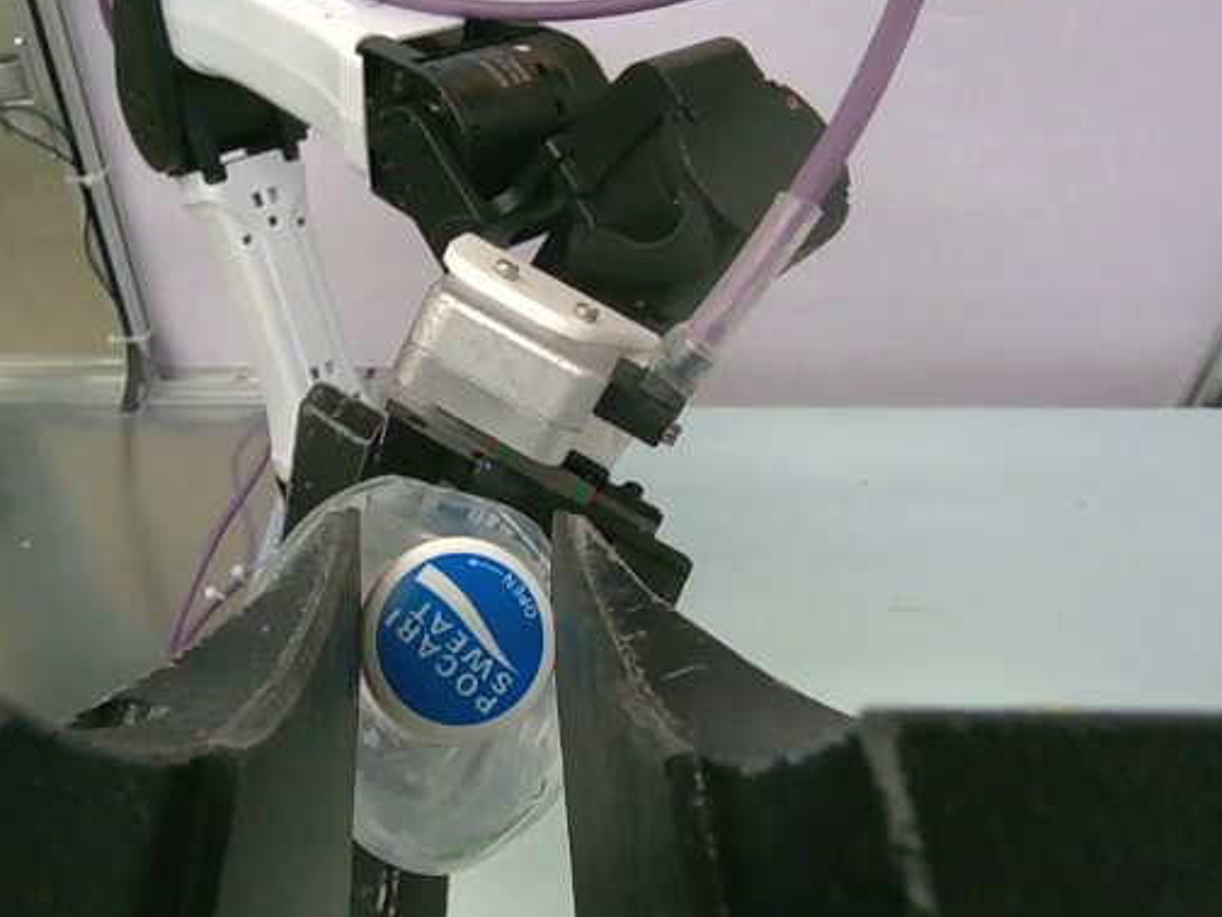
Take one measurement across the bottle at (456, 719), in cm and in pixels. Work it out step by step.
Actual size ≈ 7.7 cm
Endpoints: (419, 482), (478, 861)
Apparent size = √((478 − 419)² + (861 − 482)²) = 384 px
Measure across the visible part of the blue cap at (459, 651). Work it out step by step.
Actual size ≈ 3.1 cm
Endpoints: (459, 537), (459, 743)
Apparent size = 743 − 537 = 206 px
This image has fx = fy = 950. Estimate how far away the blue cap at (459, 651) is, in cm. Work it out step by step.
Depth = focal length × actual size / apparent size = 950 × 3.1 / 206 = 14.3 cm
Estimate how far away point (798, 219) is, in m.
0.225
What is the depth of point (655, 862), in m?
0.055
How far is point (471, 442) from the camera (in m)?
0.234
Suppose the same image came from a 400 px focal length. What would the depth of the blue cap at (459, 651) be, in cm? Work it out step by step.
Depth = focal length × actual size / apparent size = 400 × 3.1 / 206 = 6.0 cm
